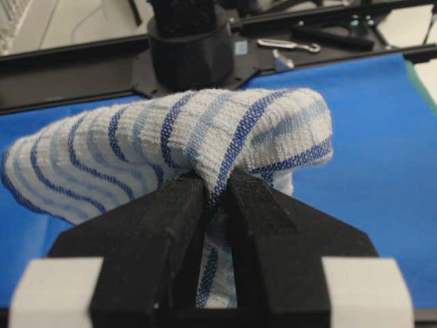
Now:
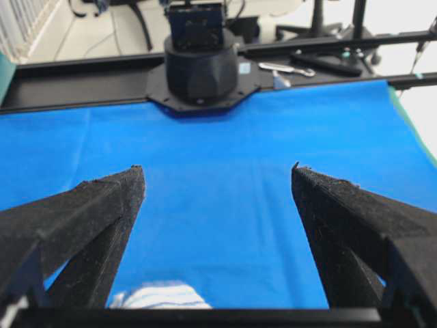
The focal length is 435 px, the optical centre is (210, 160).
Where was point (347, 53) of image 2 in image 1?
[356, 22]
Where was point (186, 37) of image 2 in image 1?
[171, 20]
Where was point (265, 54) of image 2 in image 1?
[264, 28]
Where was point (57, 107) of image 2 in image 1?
[34, 106]
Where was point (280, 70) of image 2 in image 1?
[281, 47]
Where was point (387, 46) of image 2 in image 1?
[399, 10]
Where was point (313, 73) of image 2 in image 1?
[318, 48]
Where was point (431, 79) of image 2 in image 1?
out of view
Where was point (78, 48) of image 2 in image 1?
[67, 23]
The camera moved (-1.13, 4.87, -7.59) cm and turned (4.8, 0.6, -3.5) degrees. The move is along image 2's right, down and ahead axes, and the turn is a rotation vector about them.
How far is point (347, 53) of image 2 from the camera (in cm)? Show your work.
Same point in image 1: (356, 22)
Lens distortion: small
Without the rotation = (356, 22) rotated by (-4.8, -0.6, 3.5) degrees = (355, 70)
Disparity in y = 70 − 53 = 17 px
Pixels from centre = 70 − 160 = -90 px
Depth = (focal length × move down − pixels from centre × move ahead) / disparity = (435 × 4.87 − (-90) × (-7.59)) / 17 = (2118.45 − 683.1) / 17 = 1435.35 / 17 = 84.4 cm
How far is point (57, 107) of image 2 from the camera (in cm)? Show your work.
Same point in image 1: (34, 106)
Lens distortion: small
Without the rotation = (34, 106) rotated by (-4.8, -0.6, 3.5) degrees = (33, 132)
Disparity in y = 132 − 107 = 25 px
Pixels from centre = 132 − 160 = -28 px
Depth = (focal length × move down − pixels from centre × move ahead) / disparity = (435 × 4.87 − (-28) × (-7.59)) / 25 = (2118.45 − 212.52) / 25 = 1905.93 / 25 = 76.2 cm
